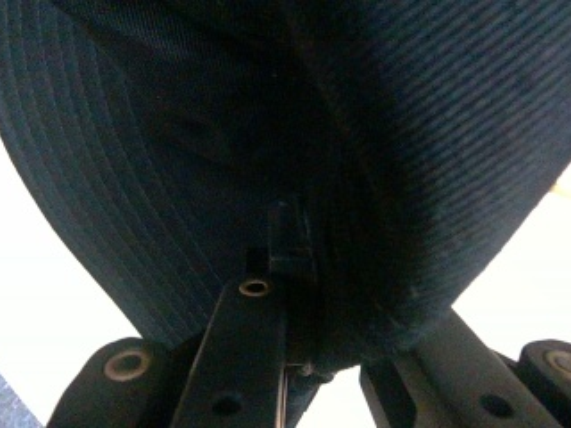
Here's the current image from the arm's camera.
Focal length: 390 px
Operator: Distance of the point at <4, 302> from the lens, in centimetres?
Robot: The depth is 20.2 centimetres.
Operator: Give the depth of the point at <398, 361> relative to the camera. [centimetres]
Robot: Roughly 6.4 centimetres from the viewpoint.
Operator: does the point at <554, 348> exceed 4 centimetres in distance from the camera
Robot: Yes
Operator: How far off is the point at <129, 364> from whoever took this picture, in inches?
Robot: Roughly 2.3 inches from the viewpoint.
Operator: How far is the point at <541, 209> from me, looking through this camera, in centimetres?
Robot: I'd estimate 24.1 centimetres.
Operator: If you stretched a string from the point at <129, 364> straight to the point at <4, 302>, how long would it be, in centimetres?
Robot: 19.3 centimetres or so.
